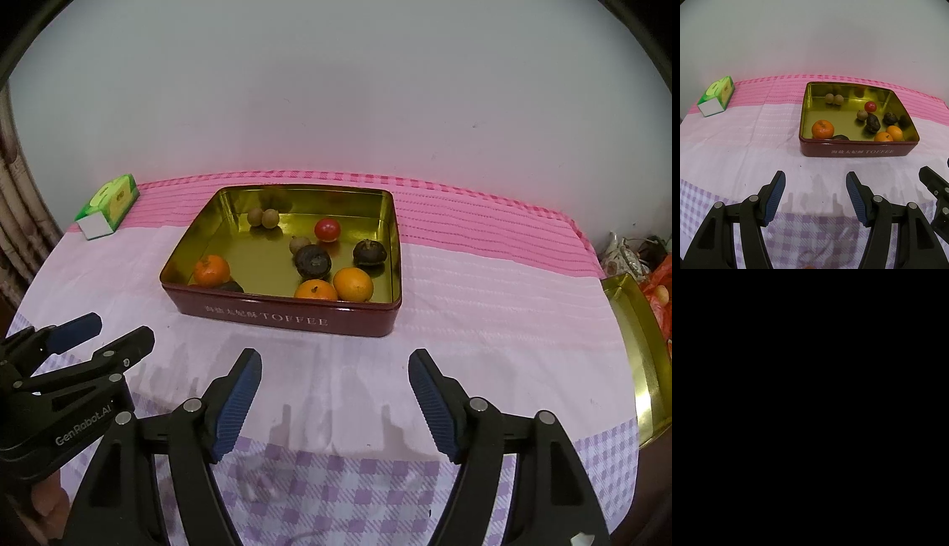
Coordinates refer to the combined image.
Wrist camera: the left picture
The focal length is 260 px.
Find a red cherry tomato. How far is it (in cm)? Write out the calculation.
Pixel: (327, 229)
Edges: (313, 230), (341, 230)
Apparent size = 341 − 313 = 28 px
True size ≈ 3.1 cm
Depth = focal length × true size / apparent size = 260 × 3.1 / 28 = 28.8 cm
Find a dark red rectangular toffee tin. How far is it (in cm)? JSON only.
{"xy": [294, 322], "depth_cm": 22.8}
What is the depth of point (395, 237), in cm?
26.1
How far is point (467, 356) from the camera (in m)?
0.220
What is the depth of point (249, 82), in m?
0.304
